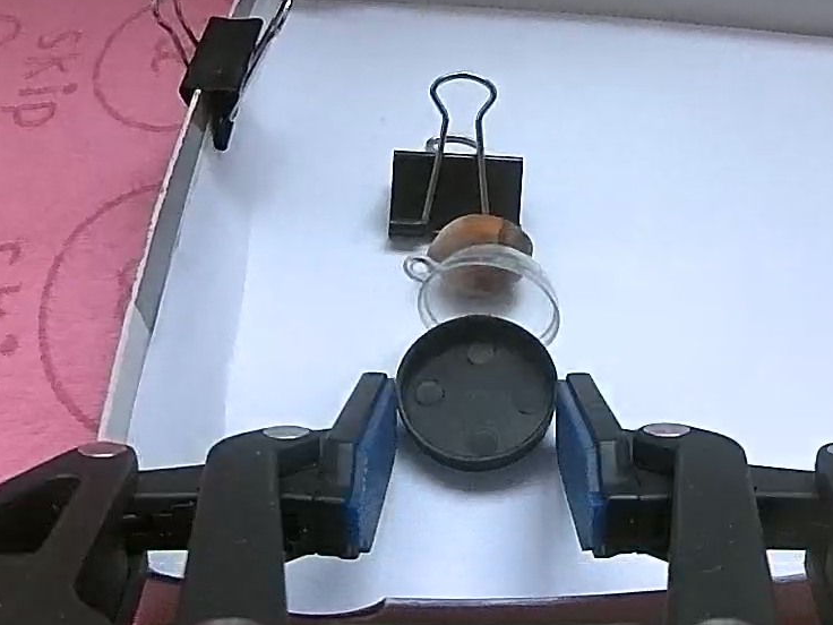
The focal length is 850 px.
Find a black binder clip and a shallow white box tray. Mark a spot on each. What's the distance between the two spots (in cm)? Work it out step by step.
Black binder clip: at (438, 189), depth ≈ 20.8 cm
Shallow white box tray: at (758, 148), depth ≈ 25.7 cm
Difference in the image plane ≈ 9.9 cm
Depth difference = 25.7 - 20.8 = 4.9 cm
Distance = sqrt(difference in the image plane^2 + depth difference^2) = sqrt(9.9^2 + 4.9^2) = 11.0 cm
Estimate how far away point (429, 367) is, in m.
0.173
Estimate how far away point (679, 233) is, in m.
0.226
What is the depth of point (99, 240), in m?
0.206
